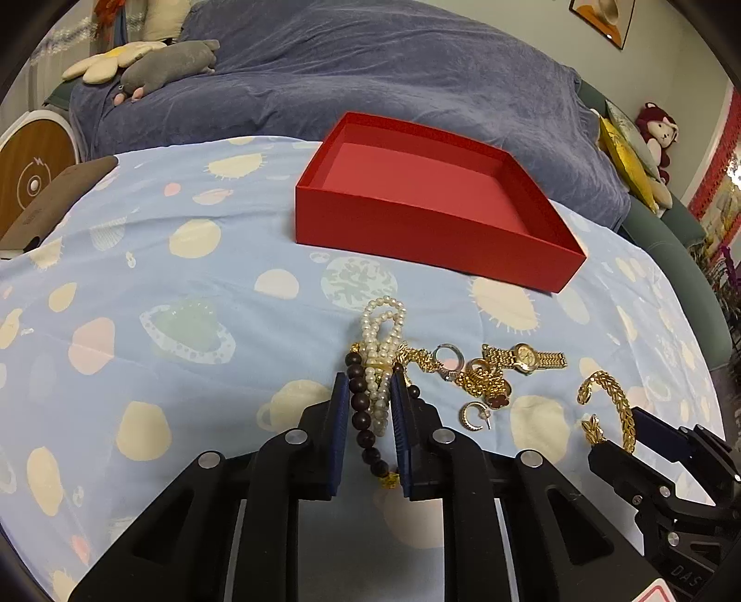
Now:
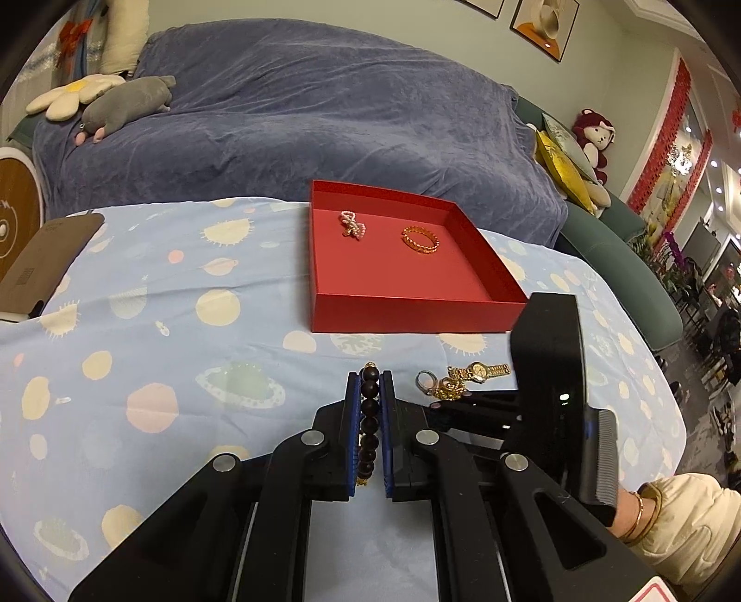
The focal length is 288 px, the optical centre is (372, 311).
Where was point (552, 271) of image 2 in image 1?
[617, 254]
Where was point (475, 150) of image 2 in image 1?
[536, 126]
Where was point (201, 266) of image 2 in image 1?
[192, 196]
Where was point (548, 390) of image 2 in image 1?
moved
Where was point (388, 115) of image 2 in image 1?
[444, 82]
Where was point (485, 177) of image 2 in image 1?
[546, 153]
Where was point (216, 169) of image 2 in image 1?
[255, 123]
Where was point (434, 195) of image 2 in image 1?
hidden
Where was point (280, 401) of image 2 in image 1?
[225, 357]
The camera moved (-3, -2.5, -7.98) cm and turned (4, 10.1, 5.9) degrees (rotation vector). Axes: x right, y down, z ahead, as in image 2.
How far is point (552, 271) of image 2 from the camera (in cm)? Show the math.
Same point in image 1: (617, 254)
Lens distortion: too large to triangulate
Depth by eye ≈ 50.9 cm
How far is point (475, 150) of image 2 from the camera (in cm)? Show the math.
Same point in image 1: (536, 126)
Lens distortion: too large to triangulate
Depth by eye ≈ 106.0 cm
